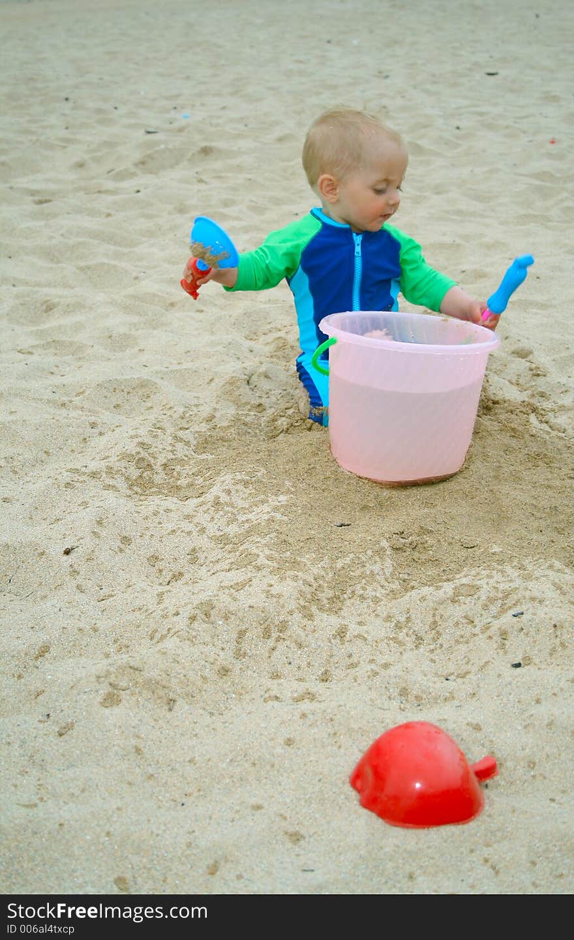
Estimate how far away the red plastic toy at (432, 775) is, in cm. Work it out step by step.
Edges: (350, 775), (496, 774)
Real span ~ 22.1 cm
Apparent span = sqrt((496 - 350)**2 + (775 - 774)**2) = 146 px
Focal length ~ 860 px
Distance = focal length * real span / apparent span = 860 * 22.1 / 146 = 130.2 cm
